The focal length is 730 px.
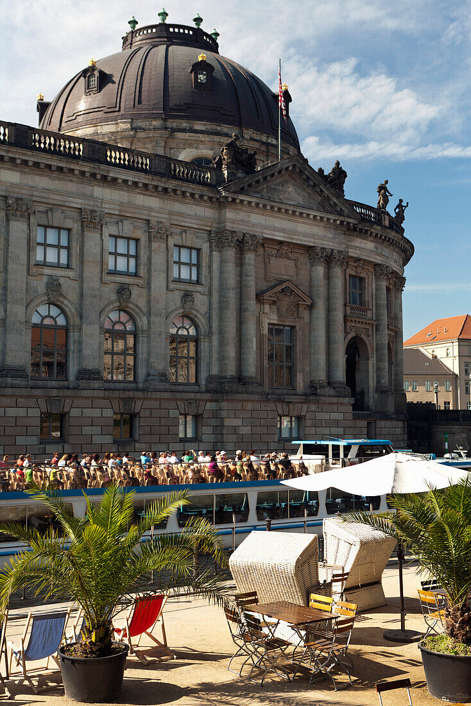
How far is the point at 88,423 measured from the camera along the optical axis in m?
38.0

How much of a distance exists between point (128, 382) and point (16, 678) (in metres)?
28.9

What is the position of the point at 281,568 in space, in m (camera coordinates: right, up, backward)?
(0.88, -4.16, -14.06)

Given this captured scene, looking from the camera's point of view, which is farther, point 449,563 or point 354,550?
point 354,550

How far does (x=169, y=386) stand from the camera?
41.2 metres

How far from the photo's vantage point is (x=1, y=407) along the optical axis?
116 ft

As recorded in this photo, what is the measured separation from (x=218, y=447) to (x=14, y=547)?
77.6ft

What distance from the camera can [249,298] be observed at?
44.6 m

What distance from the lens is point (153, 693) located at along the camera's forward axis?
1112cm

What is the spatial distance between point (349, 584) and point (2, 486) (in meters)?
10.1

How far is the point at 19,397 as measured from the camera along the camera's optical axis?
35906 mm

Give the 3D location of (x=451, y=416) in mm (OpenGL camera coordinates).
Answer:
(18926, -5596, -63938)

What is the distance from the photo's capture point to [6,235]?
36469 millimetres

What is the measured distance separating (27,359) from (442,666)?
29.8 meters

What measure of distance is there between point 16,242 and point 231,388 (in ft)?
48.1

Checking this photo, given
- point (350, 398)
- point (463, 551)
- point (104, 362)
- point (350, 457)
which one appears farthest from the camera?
point (350, 398)

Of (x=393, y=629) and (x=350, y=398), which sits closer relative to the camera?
(x=393, y=629)

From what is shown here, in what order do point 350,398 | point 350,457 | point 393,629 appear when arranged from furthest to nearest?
1. point 350,398
2. point 350,457
3. point 393,629

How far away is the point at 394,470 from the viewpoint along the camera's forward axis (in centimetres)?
1670

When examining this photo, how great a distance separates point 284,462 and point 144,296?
16.8 metres

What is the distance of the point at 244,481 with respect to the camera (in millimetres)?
25094

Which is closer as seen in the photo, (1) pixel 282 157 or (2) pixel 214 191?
(2) pixel 214 191

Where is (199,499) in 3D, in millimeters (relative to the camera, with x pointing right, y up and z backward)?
(-1117, -4598, -22875)
